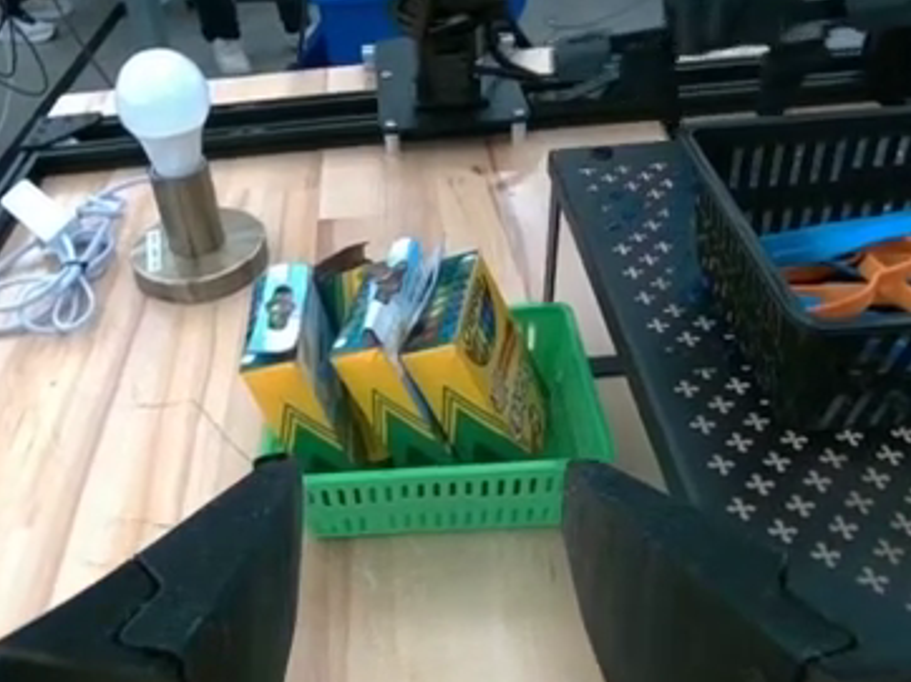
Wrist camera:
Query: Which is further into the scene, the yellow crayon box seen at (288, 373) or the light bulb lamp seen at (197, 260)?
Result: the light bulb lamp
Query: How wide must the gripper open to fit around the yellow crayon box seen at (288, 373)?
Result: 3.9 centimeters
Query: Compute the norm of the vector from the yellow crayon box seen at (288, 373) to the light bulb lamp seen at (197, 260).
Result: 24.6 centimeters
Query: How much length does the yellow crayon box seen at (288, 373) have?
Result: 9.6 centimeters
